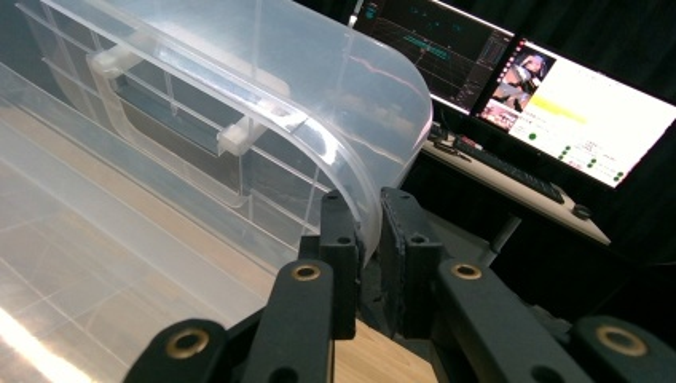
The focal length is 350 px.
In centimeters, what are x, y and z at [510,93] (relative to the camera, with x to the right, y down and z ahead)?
(73.0, -41.2, 145.1)

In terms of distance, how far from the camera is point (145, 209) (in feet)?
0.837

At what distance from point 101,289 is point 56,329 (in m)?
0.029

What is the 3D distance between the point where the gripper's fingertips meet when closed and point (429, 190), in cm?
183.1

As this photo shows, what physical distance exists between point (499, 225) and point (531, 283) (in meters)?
0.492

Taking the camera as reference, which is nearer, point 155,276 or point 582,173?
point 155,276

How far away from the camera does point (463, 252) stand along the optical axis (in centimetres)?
163.0

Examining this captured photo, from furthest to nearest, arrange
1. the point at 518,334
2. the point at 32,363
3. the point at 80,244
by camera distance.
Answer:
the point at 80,244
the point at 32,363
the point at 518,334

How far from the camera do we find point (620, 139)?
134.7cm

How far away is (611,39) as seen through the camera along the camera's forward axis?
1512mm

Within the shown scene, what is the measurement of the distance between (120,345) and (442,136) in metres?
1.324

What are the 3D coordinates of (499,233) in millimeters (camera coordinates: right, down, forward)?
(715, 187, 1521)

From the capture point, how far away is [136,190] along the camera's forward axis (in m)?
0.262

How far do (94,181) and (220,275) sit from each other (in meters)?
0.126

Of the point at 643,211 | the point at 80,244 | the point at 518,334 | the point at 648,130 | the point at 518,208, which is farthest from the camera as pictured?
the point at 643,211

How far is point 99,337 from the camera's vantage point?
0.662ft

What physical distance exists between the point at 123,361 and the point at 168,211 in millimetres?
102

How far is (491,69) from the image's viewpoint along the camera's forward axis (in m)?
1.464

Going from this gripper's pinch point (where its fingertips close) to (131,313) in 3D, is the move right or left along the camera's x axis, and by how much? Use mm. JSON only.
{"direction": "left", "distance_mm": 136}

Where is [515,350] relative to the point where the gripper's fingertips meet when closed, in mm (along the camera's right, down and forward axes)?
(18, 17, -61)

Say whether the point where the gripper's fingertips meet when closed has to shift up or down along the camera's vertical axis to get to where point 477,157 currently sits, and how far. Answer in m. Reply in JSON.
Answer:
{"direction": "up", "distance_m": 0.136}

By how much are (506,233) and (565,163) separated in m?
0.377

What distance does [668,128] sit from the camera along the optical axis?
1.286 m

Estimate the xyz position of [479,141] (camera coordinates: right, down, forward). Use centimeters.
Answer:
(64.5, -22.8, 157.4)

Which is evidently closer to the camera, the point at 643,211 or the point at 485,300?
the point at 485,300

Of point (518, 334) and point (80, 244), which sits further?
point (80, 244)

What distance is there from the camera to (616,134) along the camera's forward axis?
134.8 centimetres
